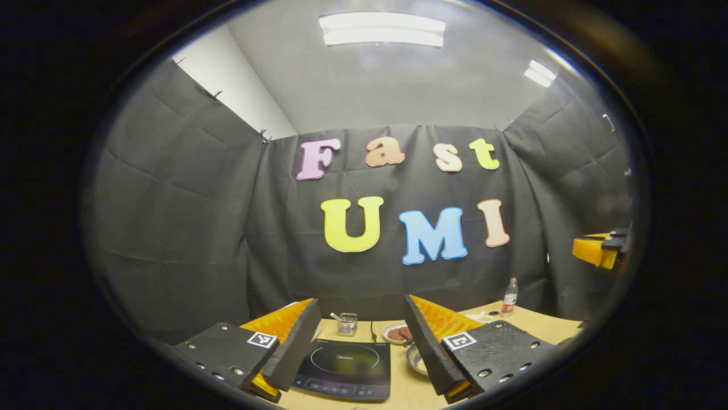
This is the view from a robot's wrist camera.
the spot at [479, 103] distance from lens (m) ... 1.82
the spot at [374, 102]–the spot at [381, 82] distance (m) ... 0.40
the spot at [374, 102] distance to camera (m) ... 2.16
the spot at [369, 218] depth (from camera) (m) ... 1.00
the spot at [297, 141] depth estimate (m) ... 1.26
camera range to the spot at [434, 160] (m) ... 1.09
